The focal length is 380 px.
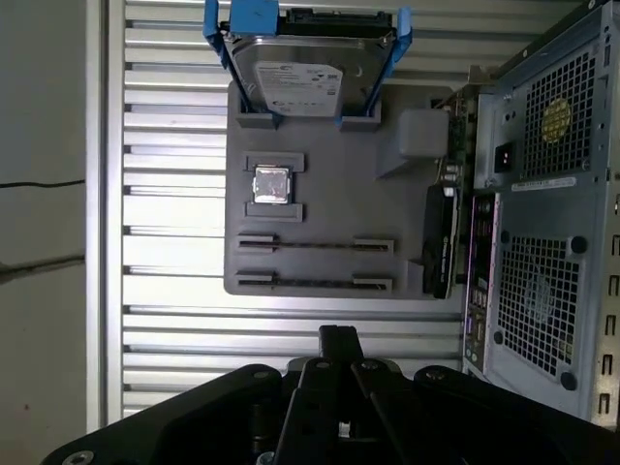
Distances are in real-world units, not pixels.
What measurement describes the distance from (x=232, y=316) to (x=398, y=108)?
0.258 meters

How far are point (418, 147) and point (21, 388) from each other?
1436 millimetres

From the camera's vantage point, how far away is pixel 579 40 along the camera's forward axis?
0.794 feet

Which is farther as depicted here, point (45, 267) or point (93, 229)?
point (45, 267)

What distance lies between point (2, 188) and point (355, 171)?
120.3cm

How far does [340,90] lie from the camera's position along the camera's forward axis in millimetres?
285

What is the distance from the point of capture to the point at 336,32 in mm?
214

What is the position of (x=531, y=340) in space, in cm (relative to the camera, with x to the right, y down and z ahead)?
(15.6, 7.3, 26.9)

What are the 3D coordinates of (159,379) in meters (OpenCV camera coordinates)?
(-0.152, 0.142, 0.381)

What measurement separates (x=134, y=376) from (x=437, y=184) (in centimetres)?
34.2

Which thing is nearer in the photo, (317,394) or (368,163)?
(317,394)

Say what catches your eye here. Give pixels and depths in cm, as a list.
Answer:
- gray holder (334, 207): 36.4 cm

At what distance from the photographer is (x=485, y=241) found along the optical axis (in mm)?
336

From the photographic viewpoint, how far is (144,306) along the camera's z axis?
1.240 feet

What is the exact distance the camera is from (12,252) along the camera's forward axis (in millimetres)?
1146

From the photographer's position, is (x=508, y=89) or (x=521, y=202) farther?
(x=508, y=89)

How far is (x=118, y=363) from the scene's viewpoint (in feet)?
1.241

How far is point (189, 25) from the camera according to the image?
1.195ft
